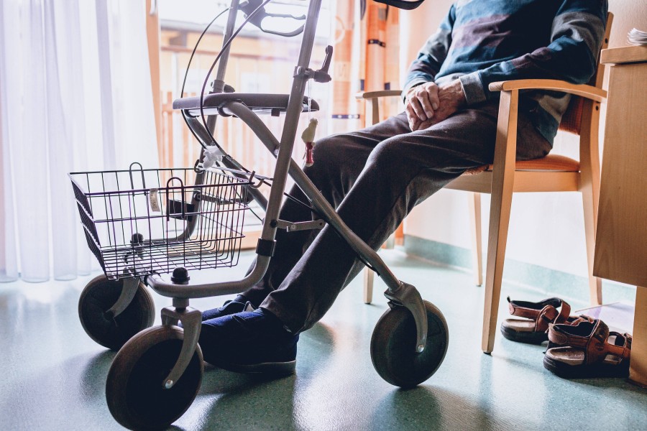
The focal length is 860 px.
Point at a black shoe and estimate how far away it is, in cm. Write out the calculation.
Position in the image: (249, 343)
Edges: (200, 335), (296, 350)
Apparent size = sqrt((296 - 200)^2 + (350 - 335)^2) = 97 px
Physical size ≈ 21.8 cm
Depth = focal length * physical size / apparent size = 860 * 21.8 / 97 = 193.3 cm
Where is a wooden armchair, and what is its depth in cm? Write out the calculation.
Position in the image: (530, 179)
Edges: (484, 349), (610, 16)
Apparent size = sqrt((610 - 484)^2 + (349 - 16)^2) = 356 px
Physical size ≈ 97.0 cm
Depth = focal length * physical size / apparent size = 860 * 97.0 / 356 = 234.3 cm
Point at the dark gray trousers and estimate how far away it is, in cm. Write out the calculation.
Position in the image: (372, 200)
Edges: (251, 301), (495, 103)
Apparent size = sqrt((495 - 251)^2 + (301 - 103)^2) = 314 px
Physical size ≈ 75.1 cm
Depth = focal length * physical size / apparent size = 860 * 75.1 / 314 = 205.7 cm
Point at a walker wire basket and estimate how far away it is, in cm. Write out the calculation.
Position in the image: (162, 218)
Edges: (80, 218), (243, 218)
Apparent size = 243 - 80 = 163 px
Physical size ≈ 38.6 cm
Depth = focal length * physical size / apparent size = 860 * 38.6 / 163 = 203.7 cm
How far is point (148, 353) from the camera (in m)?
1.743
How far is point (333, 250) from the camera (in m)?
1.926
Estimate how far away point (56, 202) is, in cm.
280.3
